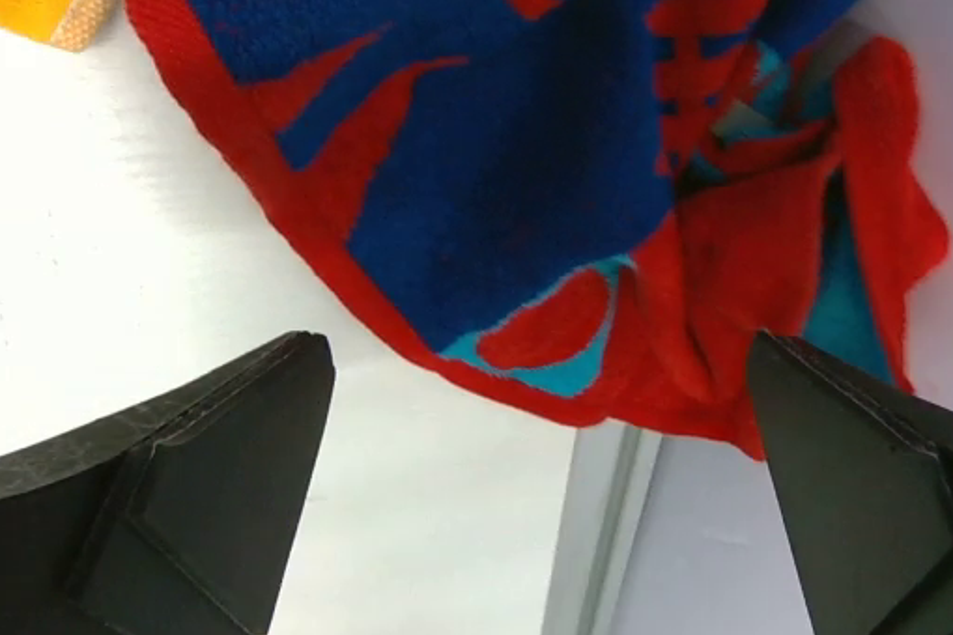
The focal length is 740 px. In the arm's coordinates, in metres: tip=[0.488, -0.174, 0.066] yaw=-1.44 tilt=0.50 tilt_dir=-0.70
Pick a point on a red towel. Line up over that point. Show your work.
Red towel: at (507, 79)
Spot straight below the gripper: (463, 237)
Error right in the picture ~ 0.012 m
Error up in the picture ~ 0.040 m
Picture right, in the arm's axes = (cos(yaw), sin(yaw)) = (cos(-1.44), sin(-1.44)) = (0.130, -0.991)
Picture up, in the arm's axes = (-sin(yaw), cos(yaw)) = (0.991, 0.130)
Move = error right * picture right + error up * picture up = 0.012 * (0.130, -0.991) + 0.040 * (0.991, 0.130) = (0.041, -0.007) m
Goal = tip + move = (0.488, -0.174) + (0.041, -0.007) = (0.529, -0.181) m
Distance to move = sqrt(0.041**2 + (-0.007)**2) = 0.042 m
Lined up already (within 0.02 m)? 0.042 >= 0.02, so no
